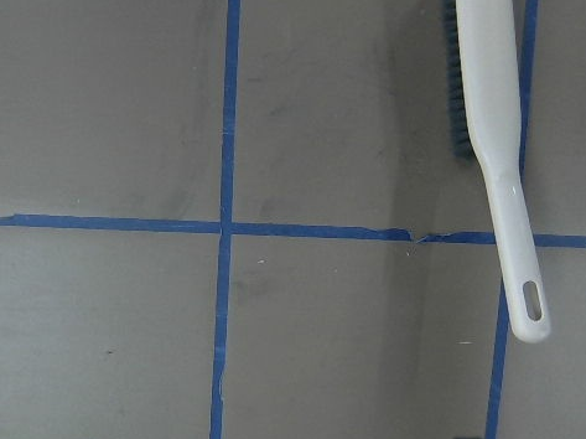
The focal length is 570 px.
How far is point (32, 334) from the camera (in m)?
0.485
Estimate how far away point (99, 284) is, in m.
0.480
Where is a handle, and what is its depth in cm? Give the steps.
Position in the image: (529, 316)
Edges: (503, 173), (534, 341)
Size in pixels = √((534 − 503)² + (341 − 173)²) = 171 px
Physical size ≈ 12.0 cm
Depth = focal length × physical size ÷ size in pixels = 570 × 12.0 ÷ 171 = 40.0 cm
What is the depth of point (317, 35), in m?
0.457
